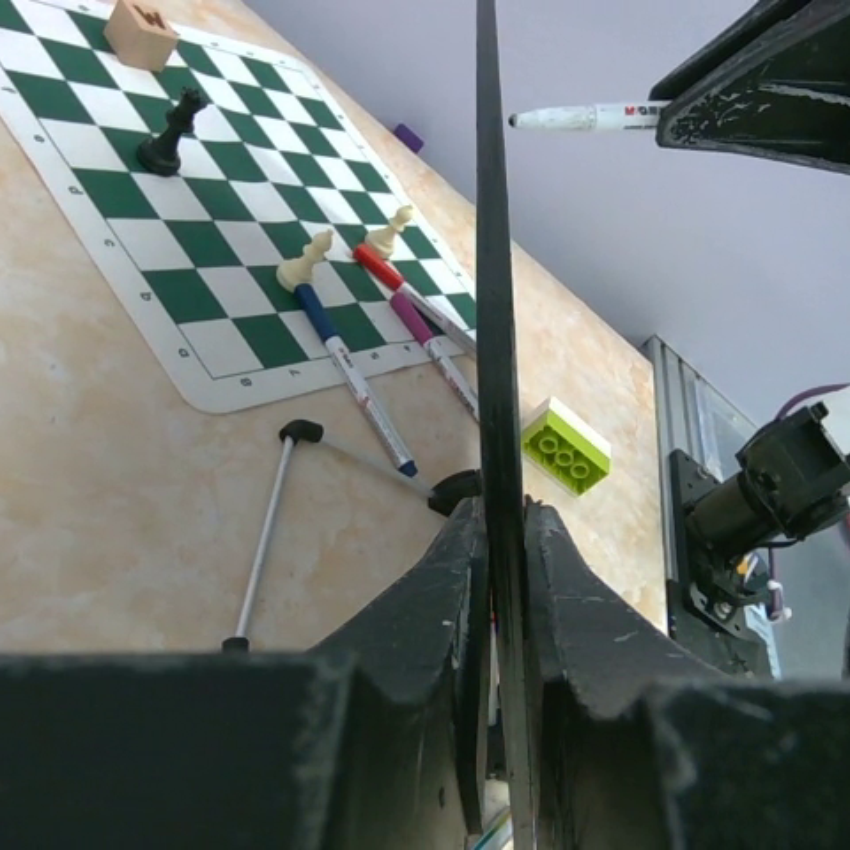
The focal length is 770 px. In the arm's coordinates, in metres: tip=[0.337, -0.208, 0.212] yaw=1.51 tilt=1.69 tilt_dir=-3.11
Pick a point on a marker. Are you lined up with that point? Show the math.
Marker: at (604, 115)
Where the gripper would land if it went straight down: (139, 841)
Error right in the image ≈ 0.017 m
Error up in the image ≈ 0.175 m
Image right, in the arm's axes = (cos(yaw), sin(yaw)) = (cos(1.51), sin(1.51)) = (0.061, 0.998)
Image up, in the arm's axes = (-sin(yaw), cos(yaw)) = (-0.998, 0.061)
Move = error right × image right + error up × image up = 0.017 × (0.061, 0.998) + 0.175 × (-0.998, 0.061) = (-0.174, 0.028) m
Goal = tip + move = (0.337, -0.208) + (-0.174, 0.028) = (0.163, -0.180) m
Length of the move = √((-0.174)² + 0.028²) = 0.176 m
Lined up (within 0.02 m)? 0.176 ≥ 0.02, so no
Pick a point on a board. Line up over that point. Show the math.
Board: at (186, 238)
Where the gripper would land if it went straight down: (139, 841)
Error right in the image ≈ -0.088 m (as if seen from straight overhead; perspective puts the point's pixel right of the landing spot)
Error up in the image ≈ 0.314 m
Image right, in the arm's axes = (cos(yaw), sin(yaw)) = (cos(1.51), sin(1.51)) = (0.061, 0.998)
Image up, in the arm's axes = (-sin(yaw), cos(yaw)) = (-0.998, 0.061)
Move = error right × image right + error up × image up = -0.088 × (0.061, 0.998) + 0.314 × (-0.998, 0.061) = (-0.319, -0.069) m
Goal = tip + move = (0.337, -0.208) + (-0.319, -0.069) = (0.018, -0.277) m
Length of the move = √((-0.319)² + (-0.069)²) = 0.326 m
Already lined up (within 0.02 m)? 0.326 ≥ 0.02, so no
